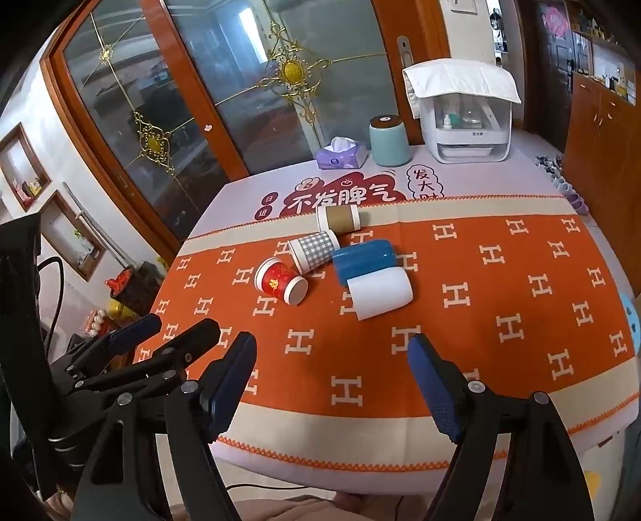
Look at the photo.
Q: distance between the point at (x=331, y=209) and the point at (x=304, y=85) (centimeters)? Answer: 50.1
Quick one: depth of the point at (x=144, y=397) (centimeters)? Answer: 7.0
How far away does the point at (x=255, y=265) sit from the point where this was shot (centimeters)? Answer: 55.2
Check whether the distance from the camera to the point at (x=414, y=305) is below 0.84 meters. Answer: yes
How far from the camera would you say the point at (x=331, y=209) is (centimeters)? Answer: 49.6
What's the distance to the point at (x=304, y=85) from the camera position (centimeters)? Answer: 61.6
